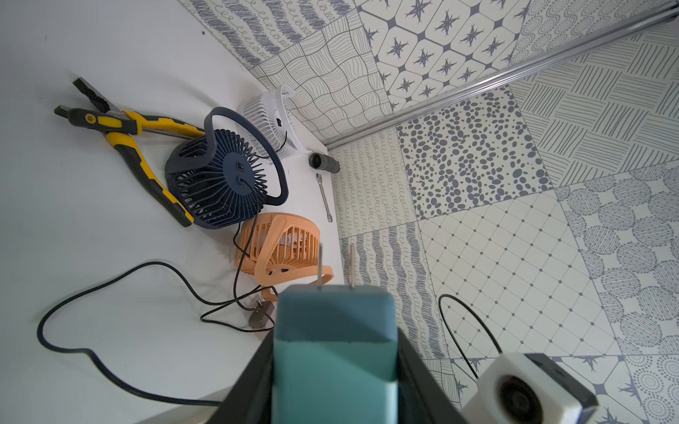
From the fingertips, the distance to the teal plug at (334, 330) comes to 2.4 centimetres.
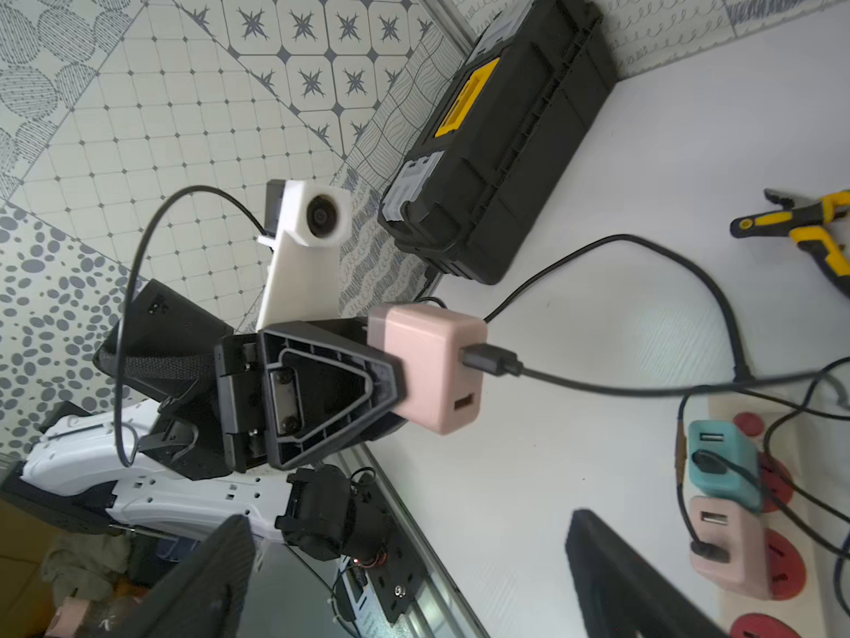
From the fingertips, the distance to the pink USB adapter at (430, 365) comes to 5.1 centimetres.
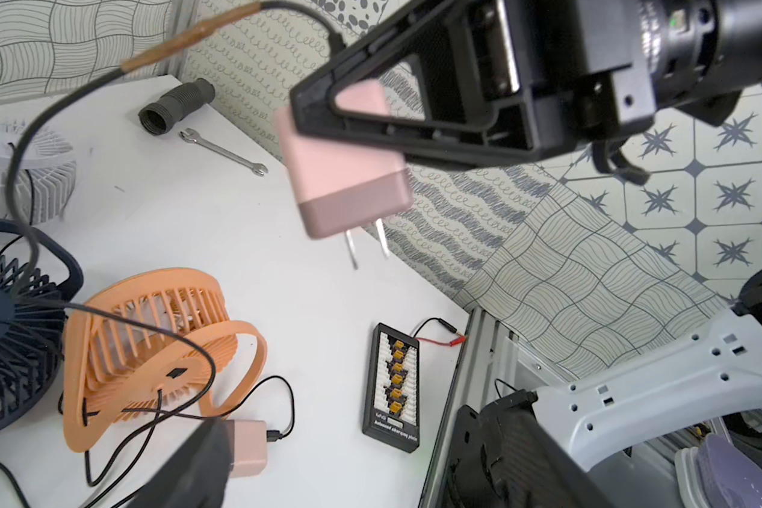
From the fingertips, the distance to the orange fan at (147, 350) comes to 28.3 centimetres.
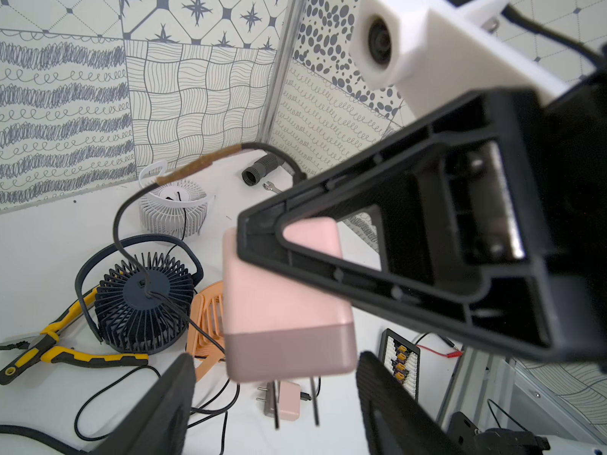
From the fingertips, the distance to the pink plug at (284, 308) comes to 3.0 centimetres.
